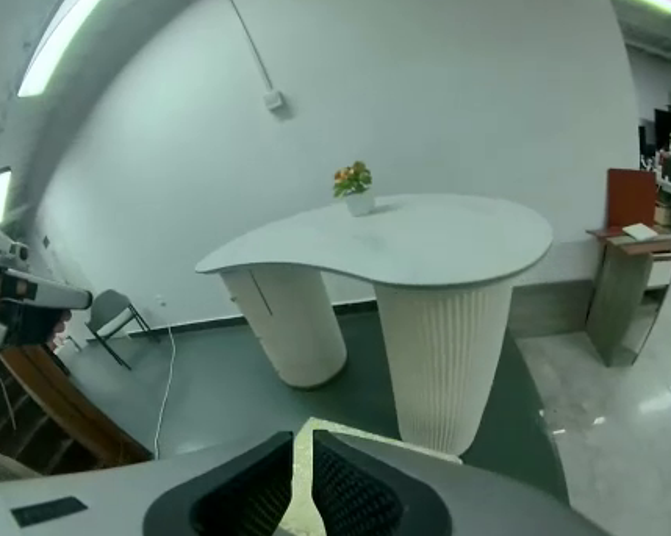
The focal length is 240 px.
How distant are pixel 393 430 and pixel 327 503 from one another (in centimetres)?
90.5

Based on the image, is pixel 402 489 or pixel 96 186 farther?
pixel 96 186

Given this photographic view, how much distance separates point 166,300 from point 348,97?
198.6 centimetres

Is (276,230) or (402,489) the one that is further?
(276,230)

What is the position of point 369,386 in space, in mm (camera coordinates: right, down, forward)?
(169, 530, 986)

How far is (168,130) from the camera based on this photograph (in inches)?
45.67

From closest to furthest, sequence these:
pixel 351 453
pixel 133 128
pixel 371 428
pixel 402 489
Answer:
pixel 402 489 → pixel 351 453 → pixel 371 428 → pixel 133 128

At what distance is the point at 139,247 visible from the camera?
1.54 m

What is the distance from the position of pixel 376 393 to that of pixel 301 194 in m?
1.04

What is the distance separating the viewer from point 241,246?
847 mm

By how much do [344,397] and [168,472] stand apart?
1054 mm

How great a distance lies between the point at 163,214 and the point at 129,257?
2.139ft

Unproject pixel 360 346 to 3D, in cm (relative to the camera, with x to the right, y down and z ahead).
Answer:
(14.2, 41.6, 123.1)

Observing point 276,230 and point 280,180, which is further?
point 280,180

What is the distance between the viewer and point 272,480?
0.06 metres

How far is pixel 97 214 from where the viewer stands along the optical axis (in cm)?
145.6

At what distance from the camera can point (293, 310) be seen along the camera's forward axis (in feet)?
2.88

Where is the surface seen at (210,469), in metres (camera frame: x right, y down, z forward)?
(-0.038, 0.063, 0.051)

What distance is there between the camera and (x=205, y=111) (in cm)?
110.1

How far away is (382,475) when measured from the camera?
2.25 inches

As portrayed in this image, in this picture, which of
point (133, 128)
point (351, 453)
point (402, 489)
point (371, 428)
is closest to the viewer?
point (402, 489)

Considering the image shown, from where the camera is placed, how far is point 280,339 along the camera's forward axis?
918 millimetres

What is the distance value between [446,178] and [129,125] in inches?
75.66
